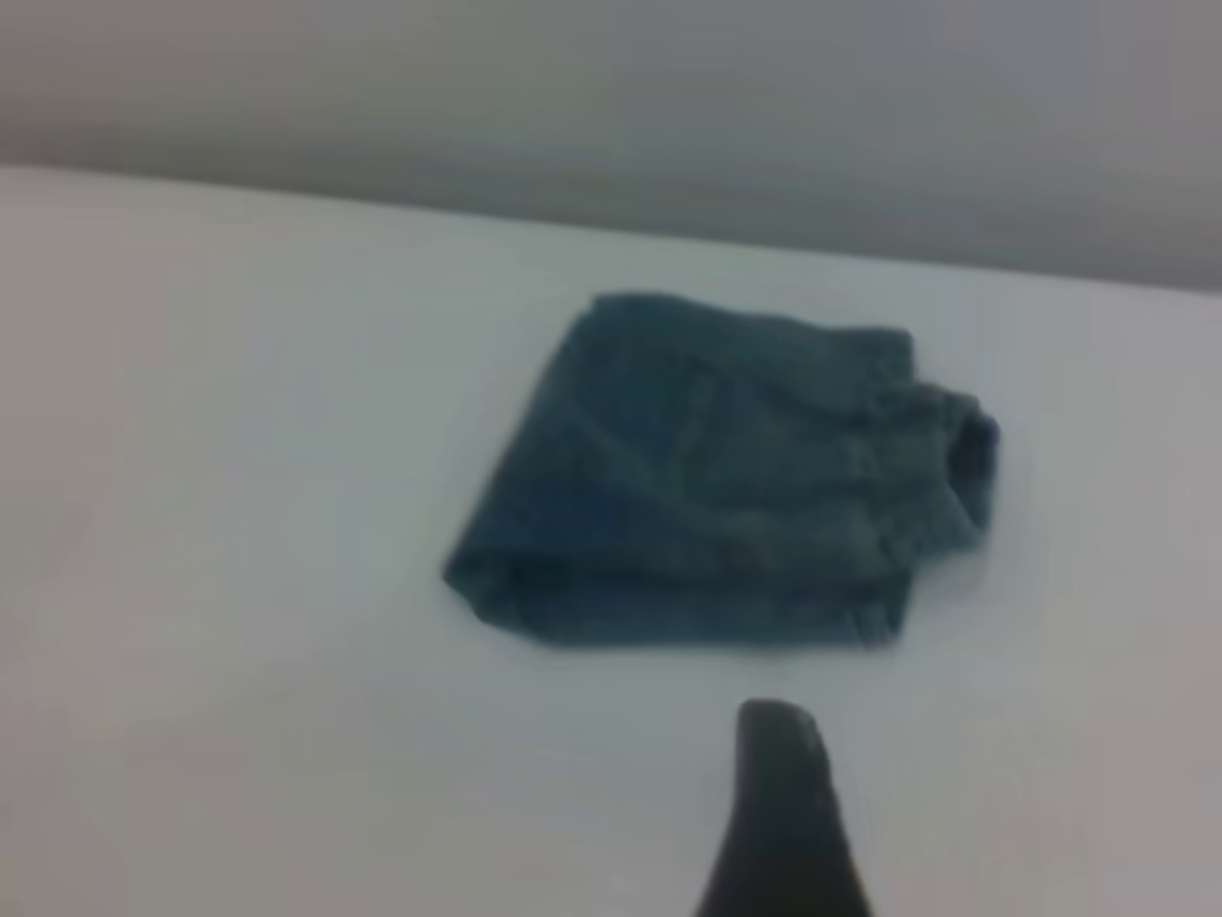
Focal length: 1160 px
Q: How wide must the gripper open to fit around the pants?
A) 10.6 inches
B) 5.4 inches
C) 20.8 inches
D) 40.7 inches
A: A)
